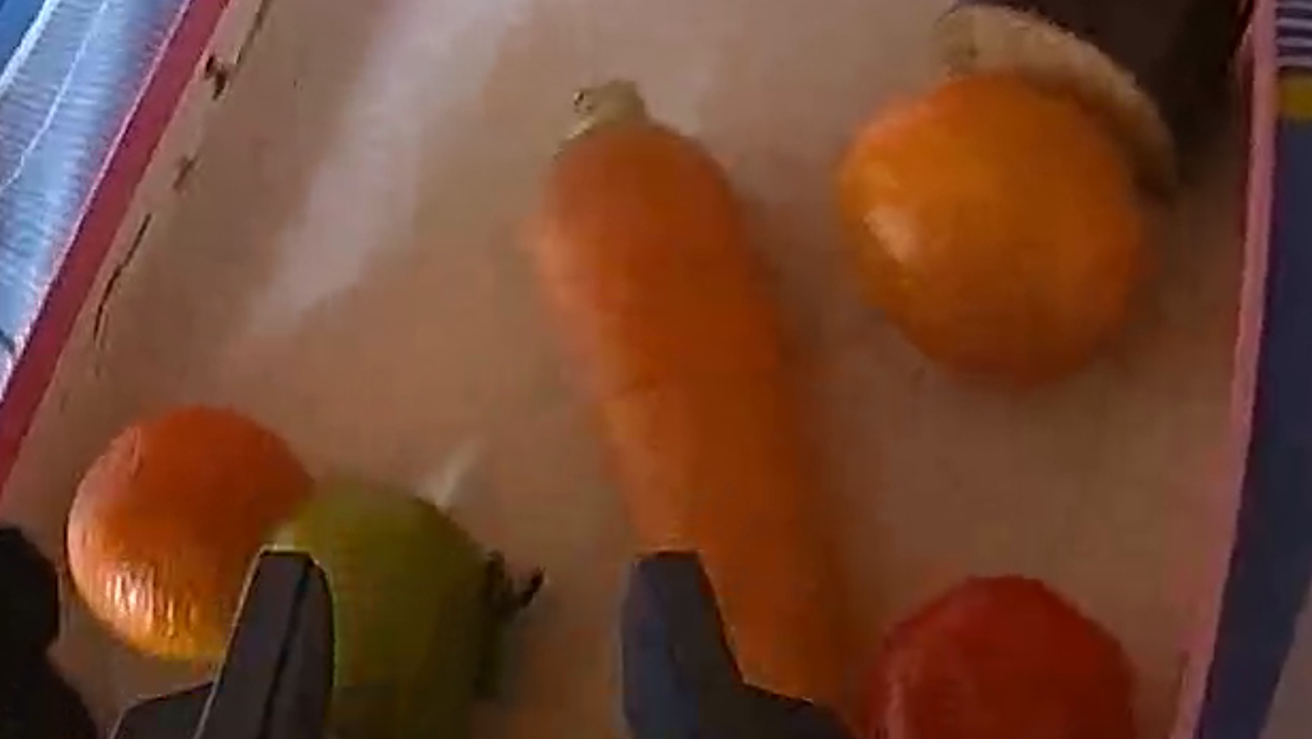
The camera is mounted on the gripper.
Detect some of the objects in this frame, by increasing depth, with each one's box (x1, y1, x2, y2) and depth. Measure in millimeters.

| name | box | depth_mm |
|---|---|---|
| orange fruit | [837, 75, 1150, 385] | 138 |
| orange carrot | [528, 83, 854, 709] | 161 |
| orange fruit | [66, 407, 311, 664] | 177 |

